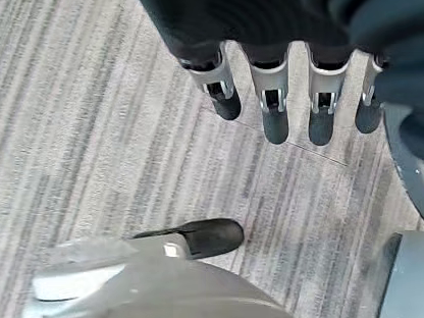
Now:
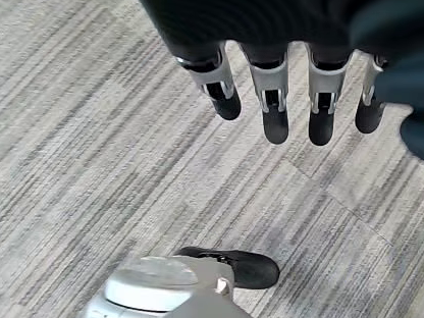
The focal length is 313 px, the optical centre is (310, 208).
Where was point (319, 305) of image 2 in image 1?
[294, 246]
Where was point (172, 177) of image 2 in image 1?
[88, 168]
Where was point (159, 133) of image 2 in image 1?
[52, 123]
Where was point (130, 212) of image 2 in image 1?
[59, 219]
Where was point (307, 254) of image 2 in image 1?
[265, 202]
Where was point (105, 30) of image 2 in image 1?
out of view
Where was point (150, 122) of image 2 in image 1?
[37, 115]
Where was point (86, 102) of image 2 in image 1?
out of view
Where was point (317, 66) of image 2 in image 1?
on the gripper
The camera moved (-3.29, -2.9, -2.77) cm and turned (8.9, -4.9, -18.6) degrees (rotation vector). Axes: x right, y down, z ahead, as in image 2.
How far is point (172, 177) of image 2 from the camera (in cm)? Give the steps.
Match in image 1: (88, 168)
Lens distortion: small
Without the rotation = (88, 168) rotated by (-8.9, 4.9, 18.6) degrees = (145, 157)
Shift in x = 145 - 172 = -27 px
Pixels from centre = 145 - 310 = -165 px
Depth = (focal length * move right - pixels from centre * move ahead) / shift = (313 * (-3.29) - (-165) * (-2.77)) / (-27) = (-1029.77 - 457.05) / (-27) = -1486.82 / (-27) = 55.1 cm
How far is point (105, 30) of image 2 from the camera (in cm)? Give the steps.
Match in image 1: out of view, so can't triangulate
Depth by eye: about 55.4 cm
